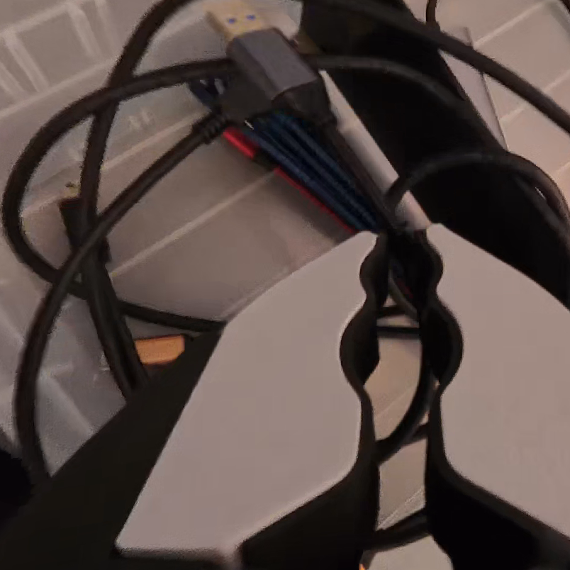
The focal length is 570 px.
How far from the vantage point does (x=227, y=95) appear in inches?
6.61

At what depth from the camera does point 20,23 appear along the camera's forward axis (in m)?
0.15

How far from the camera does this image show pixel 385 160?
19.5cm

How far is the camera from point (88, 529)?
7.3 centimetres

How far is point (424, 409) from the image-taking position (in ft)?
0.59

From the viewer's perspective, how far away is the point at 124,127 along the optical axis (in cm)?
22.0

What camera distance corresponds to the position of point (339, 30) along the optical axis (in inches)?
7.39
